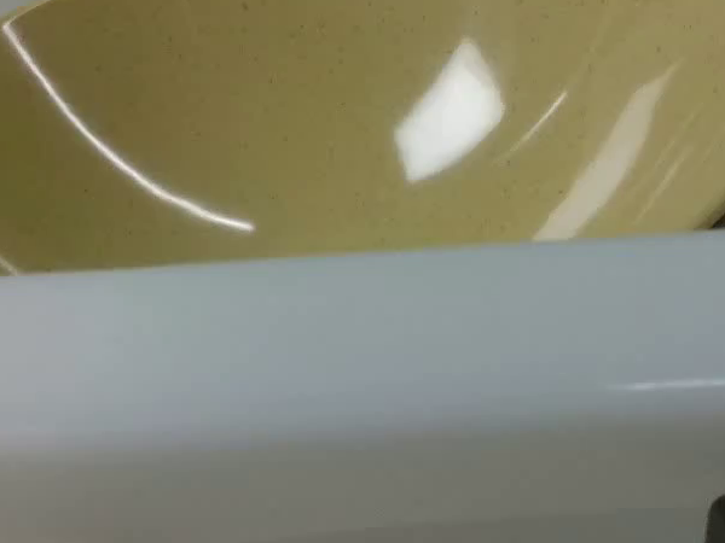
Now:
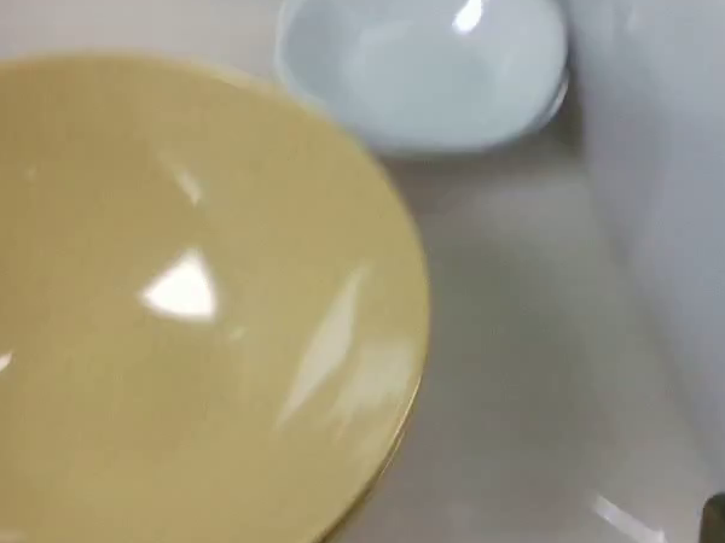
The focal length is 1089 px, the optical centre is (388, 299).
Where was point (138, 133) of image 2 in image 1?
[407, 1]
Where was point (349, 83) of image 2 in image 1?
hidden
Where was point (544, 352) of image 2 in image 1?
out of view
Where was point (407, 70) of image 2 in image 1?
hidden
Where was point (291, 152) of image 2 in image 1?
out of view
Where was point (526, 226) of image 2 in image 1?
out of view
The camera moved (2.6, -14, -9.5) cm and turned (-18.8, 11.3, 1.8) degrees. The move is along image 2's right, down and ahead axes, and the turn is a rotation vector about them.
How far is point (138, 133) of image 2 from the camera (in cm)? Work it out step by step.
Same point in image 1: (407, 1)
Lens distortion: small
Corrected for the turn = (407, 1) rotated by (18.8, -11.3, -1.8) degrees = (155, -447)
Parallax in y = -447 - 133 = -580 px
Pixels from centre = -447 - 299 = -746 px
Depth = (focal length * move down - pixels from centre * move ahead) / parallax = (1089 * (-14) - (-746) * (-9.5)) / (-580) = (-15246 - 7087) / (-580) = -22333 / (-580) = 38.5 cm
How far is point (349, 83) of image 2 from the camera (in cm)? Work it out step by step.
Same point in image 1: hidden, so can't triangulate
Depth ≈ 48.9 cm
